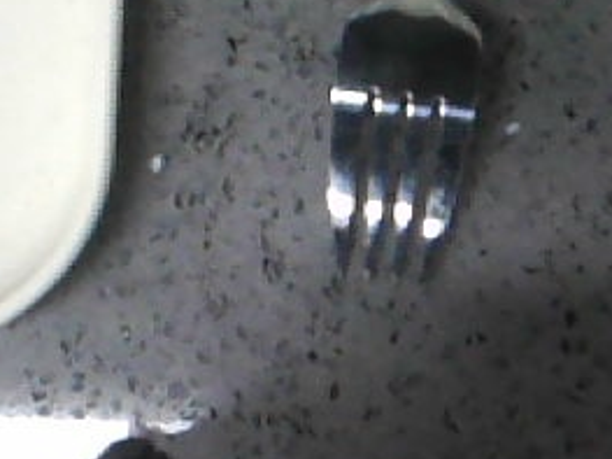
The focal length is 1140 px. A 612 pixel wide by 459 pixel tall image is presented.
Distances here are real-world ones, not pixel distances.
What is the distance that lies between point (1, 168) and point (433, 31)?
78 mm

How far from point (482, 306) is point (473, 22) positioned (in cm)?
5.0

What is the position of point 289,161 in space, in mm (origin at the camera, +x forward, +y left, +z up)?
(201, 3, 12)

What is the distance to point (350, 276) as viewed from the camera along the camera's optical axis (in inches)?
7.84

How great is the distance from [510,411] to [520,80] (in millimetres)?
58

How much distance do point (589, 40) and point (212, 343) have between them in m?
0.09

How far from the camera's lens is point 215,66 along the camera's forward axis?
0.665 feet

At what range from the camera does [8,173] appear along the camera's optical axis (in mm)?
203

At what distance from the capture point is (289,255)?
20.0 cm

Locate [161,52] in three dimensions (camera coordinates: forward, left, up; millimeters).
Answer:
(203, 25, 31)

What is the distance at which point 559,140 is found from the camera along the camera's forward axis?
19.8cm

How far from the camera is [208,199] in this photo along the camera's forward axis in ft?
0.66

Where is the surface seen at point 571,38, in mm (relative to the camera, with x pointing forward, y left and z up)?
(198, -47, 34)

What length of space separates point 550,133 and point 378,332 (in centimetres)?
4.6

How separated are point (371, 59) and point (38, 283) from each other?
6.5cm

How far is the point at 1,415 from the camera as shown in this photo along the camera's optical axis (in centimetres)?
20.3

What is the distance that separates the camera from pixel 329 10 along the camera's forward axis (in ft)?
0.66

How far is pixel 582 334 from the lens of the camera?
0.20m
